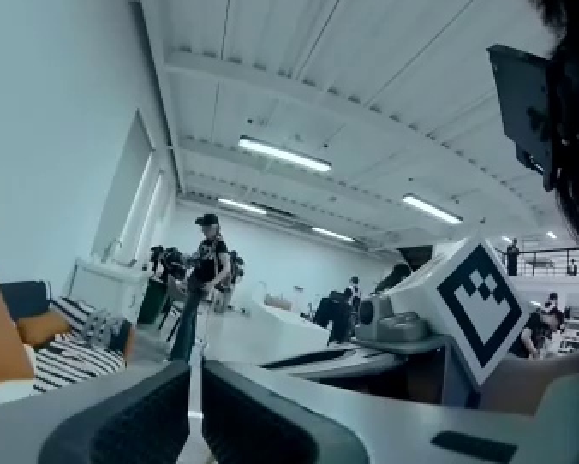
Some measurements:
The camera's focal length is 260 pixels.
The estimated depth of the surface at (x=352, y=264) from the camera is 5.32 meters.
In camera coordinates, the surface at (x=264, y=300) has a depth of 4.71 meters.
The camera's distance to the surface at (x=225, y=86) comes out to 2.42 meters.
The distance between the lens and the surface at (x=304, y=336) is 3.57 meters.
